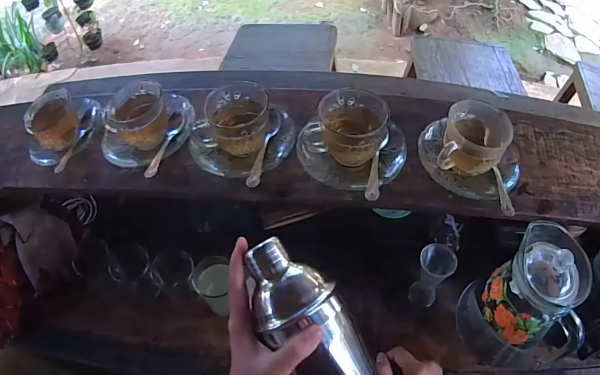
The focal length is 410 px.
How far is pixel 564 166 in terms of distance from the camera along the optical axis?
0.505m

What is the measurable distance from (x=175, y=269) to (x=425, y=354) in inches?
14.82

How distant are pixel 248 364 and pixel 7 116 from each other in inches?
26.68

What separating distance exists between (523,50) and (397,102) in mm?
2531

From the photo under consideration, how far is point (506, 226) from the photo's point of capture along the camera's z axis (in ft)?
1.929

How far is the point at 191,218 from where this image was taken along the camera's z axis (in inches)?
25.65

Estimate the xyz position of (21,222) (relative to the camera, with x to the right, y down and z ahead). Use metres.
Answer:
(-0.440, 0.041, 0.538)

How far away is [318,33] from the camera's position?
1.161 m

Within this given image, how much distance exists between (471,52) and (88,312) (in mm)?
1162

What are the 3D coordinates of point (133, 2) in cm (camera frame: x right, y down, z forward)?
(-174.2, -196.2, 374.1)

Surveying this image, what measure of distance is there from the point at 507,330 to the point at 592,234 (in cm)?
35.5

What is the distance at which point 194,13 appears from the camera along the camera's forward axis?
339.2 cm

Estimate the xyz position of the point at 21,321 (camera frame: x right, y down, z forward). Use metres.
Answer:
(-0.461, 0.201, 0.533)

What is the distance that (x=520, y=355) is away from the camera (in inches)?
18.50

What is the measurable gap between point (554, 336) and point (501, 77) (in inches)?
31.68

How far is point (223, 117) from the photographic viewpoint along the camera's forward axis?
0.521m

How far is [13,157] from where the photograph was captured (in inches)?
23.01

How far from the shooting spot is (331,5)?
3.253m
